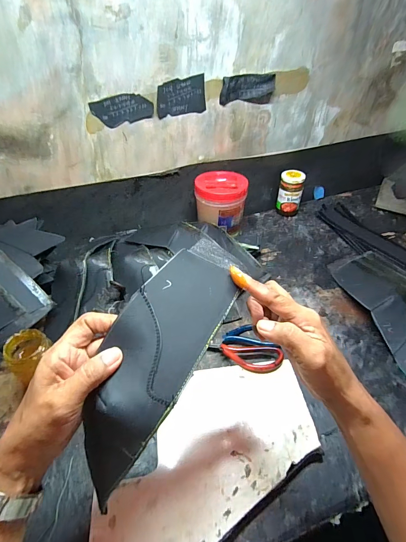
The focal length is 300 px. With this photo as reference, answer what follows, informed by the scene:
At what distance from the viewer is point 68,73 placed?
1.765 feet

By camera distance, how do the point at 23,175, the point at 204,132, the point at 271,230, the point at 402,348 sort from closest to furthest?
the point at 402,348 < the point at 23,175 < the point at 204,132 < the point at 271,230

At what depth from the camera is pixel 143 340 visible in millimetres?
262

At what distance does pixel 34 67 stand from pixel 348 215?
0.773 metres

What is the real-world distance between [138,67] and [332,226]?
582 mm

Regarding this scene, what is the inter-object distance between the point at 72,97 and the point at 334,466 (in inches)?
29.24

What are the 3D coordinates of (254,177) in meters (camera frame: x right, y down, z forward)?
(0.138, -0.250, 0.801)

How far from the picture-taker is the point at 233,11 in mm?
554

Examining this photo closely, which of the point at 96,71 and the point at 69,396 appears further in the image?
the point at 96,71

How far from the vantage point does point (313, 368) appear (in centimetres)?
24.9

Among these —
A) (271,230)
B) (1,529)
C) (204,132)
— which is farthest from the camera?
(271,230)

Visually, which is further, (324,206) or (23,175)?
(324,206)

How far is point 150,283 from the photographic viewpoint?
272 millimetres

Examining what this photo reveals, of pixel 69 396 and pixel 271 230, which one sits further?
pixel 271 230

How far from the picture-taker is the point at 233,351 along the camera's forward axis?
1.677 ft

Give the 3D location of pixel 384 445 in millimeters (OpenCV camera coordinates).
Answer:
(158, 151, 261)

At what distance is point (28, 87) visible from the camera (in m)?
0.533

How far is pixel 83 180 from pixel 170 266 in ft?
1.632

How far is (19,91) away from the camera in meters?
0.533

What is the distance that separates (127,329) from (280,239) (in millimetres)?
584

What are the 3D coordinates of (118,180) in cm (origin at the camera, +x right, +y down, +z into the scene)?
(-19.2, -20.7, 68.6)

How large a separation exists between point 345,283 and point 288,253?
152 mm

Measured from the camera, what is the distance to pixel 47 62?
0.519 metres
